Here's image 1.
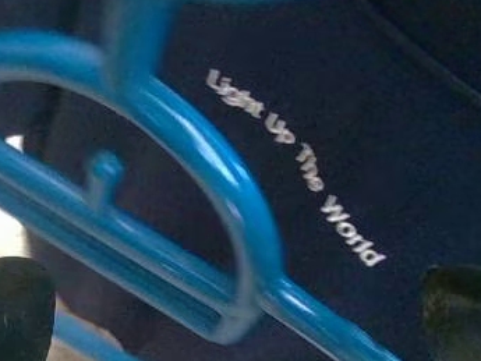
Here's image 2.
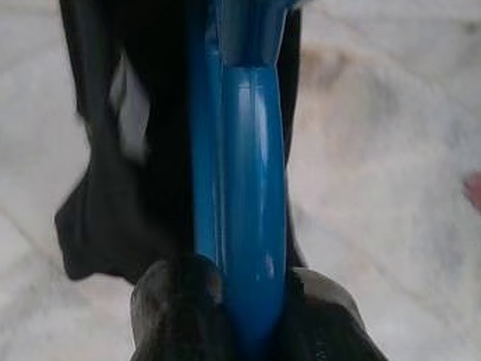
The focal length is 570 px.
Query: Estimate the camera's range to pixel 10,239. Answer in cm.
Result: 81.4 cm
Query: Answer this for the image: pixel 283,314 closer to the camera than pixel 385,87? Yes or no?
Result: yes
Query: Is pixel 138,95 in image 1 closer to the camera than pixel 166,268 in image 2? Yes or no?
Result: no
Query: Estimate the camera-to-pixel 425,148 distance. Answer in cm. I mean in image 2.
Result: 92.1 cm
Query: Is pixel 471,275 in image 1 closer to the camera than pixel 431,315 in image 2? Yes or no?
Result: yes
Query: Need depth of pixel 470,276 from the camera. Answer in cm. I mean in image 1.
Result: 9.4 cm
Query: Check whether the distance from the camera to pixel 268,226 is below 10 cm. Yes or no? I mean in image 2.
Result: yes
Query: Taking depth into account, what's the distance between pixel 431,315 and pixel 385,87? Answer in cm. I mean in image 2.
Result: 37.5 cm
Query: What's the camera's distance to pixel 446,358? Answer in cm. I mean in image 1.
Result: 9.6 cm
